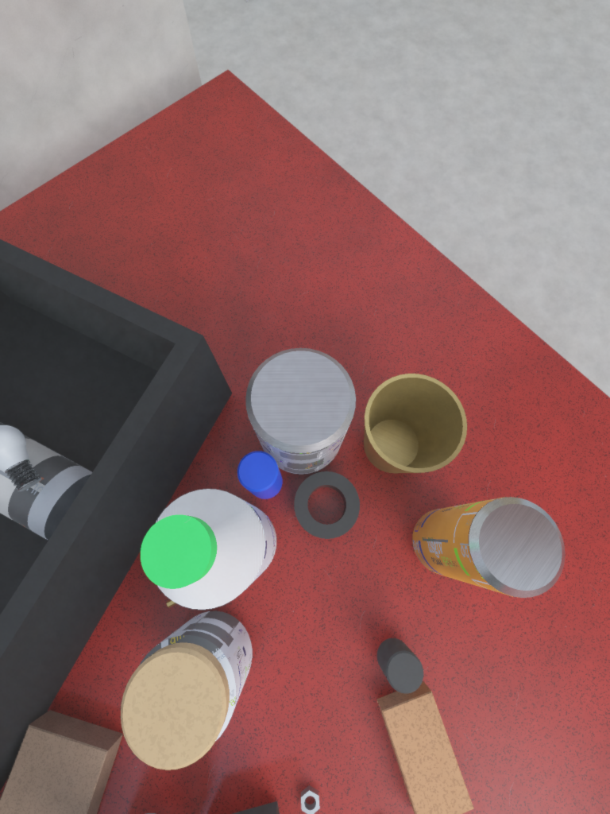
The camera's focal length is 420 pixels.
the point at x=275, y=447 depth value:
0.27 m
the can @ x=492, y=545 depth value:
0.23 m
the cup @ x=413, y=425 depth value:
0.38 m
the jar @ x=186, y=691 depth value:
0.23 m
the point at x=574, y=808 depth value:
0.30 m
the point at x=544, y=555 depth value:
0.23 m
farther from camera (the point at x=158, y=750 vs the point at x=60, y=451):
the point at x=60, y=451
